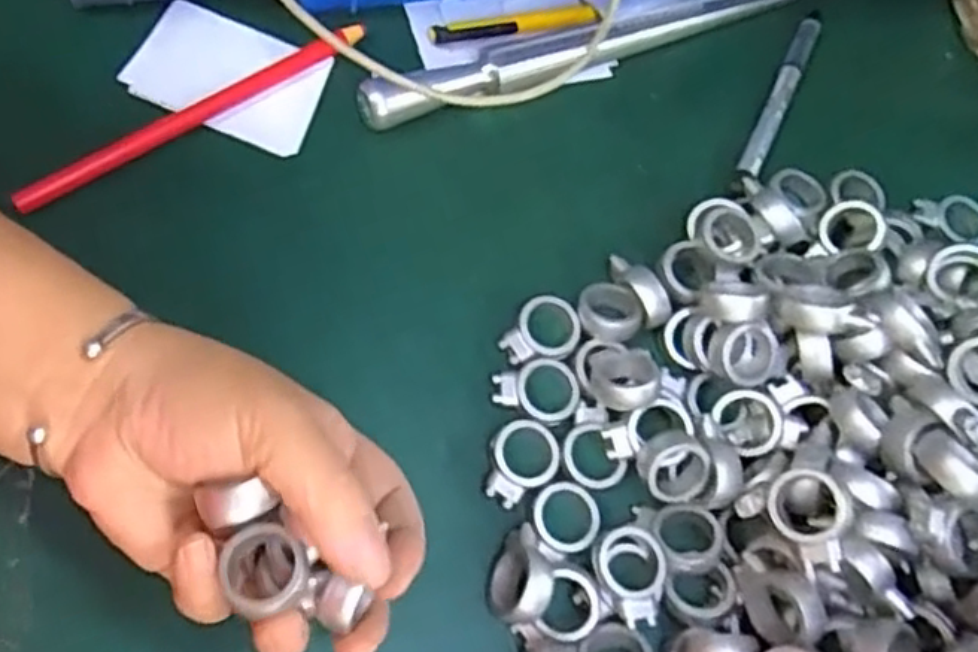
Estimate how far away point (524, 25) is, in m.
0.406
